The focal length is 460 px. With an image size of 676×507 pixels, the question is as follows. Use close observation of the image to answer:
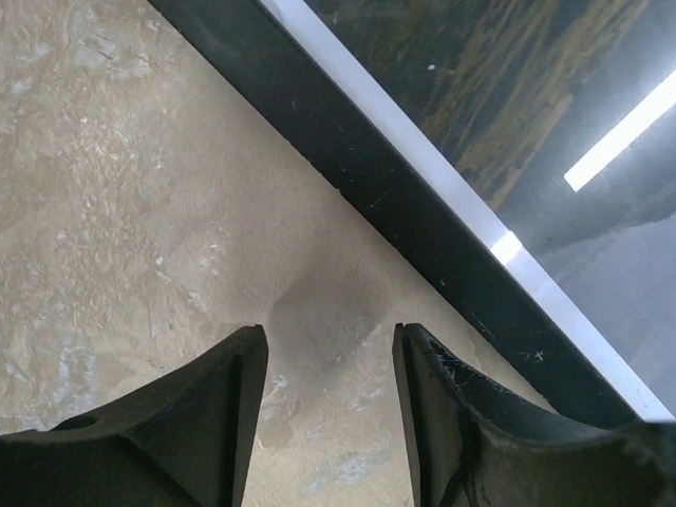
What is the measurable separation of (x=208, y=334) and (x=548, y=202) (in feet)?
0.422

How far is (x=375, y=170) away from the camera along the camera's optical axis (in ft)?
0.484

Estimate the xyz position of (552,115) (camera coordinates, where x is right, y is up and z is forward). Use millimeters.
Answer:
(70, 45, 144)

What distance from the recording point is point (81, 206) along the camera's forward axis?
15.1 cm

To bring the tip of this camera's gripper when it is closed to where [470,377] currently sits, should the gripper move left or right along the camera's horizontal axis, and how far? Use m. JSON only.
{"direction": "right", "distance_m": 0.030}

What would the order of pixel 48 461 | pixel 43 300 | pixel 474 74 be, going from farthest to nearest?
1. pixel 43 300
2. pixel 474 74
3. pixel 48 461

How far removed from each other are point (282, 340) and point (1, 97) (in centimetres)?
11.6

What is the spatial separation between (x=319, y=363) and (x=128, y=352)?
70 mm

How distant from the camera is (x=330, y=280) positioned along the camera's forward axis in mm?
161

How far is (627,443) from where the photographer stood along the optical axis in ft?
0.111

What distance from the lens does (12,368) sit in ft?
0.549

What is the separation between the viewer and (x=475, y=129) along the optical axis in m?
0.145

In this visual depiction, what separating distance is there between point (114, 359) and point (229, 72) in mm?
109

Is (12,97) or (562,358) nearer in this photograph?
(12,97)

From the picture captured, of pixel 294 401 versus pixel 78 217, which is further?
pixel 294 401

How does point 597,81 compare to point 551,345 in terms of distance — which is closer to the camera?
point 597,81

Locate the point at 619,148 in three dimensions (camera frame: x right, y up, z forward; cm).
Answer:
(9.5, 3.5, 14.8)

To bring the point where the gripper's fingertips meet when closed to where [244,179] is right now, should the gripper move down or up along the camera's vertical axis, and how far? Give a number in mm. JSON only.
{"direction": "up", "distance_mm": 51}

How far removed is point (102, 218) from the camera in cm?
15.2

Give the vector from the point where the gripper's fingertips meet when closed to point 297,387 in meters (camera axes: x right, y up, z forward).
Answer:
(-0.014, -0.024, 0.025)

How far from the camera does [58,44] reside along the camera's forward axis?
5.36 inches

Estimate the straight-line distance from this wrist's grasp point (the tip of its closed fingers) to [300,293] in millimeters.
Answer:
22

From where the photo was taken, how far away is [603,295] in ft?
0.537

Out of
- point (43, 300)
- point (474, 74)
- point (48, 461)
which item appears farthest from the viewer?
point (43, 300)

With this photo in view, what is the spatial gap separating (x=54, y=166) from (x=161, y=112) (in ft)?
0.127

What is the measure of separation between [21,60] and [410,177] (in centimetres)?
12.2

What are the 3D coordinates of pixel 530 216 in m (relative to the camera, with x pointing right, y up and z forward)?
(0.067, 0.013, 0.154)
